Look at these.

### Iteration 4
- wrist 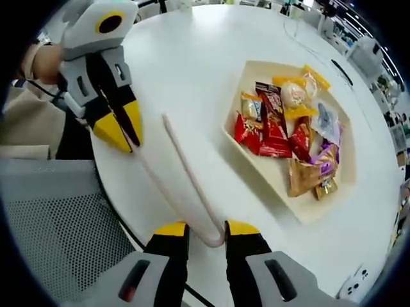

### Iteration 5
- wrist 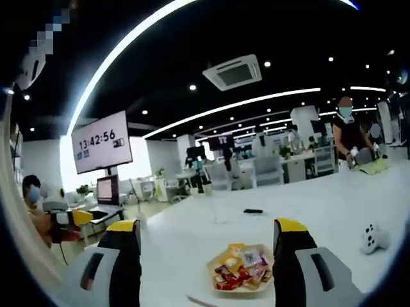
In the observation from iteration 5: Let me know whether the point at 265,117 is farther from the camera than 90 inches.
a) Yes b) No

a)

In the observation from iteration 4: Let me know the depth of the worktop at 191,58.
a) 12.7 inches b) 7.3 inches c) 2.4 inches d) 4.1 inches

b)

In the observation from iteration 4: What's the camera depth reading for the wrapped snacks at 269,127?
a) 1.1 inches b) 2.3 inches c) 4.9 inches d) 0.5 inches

c)

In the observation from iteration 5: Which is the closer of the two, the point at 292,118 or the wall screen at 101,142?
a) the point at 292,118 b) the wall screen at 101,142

b)

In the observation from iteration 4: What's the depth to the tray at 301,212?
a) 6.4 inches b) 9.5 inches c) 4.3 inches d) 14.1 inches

c)

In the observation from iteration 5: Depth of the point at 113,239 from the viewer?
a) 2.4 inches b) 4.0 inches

a)

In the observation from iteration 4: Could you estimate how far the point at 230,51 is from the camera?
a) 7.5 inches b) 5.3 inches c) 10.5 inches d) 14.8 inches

a)

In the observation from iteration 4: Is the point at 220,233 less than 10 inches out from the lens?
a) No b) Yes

b)

